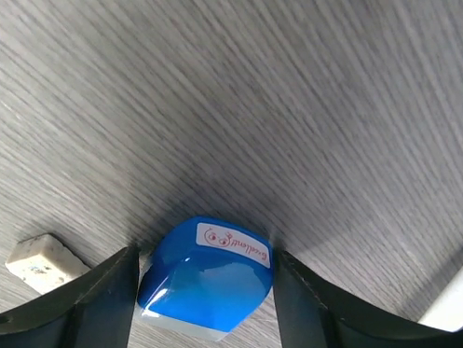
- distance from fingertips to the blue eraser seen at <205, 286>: 0.8 in
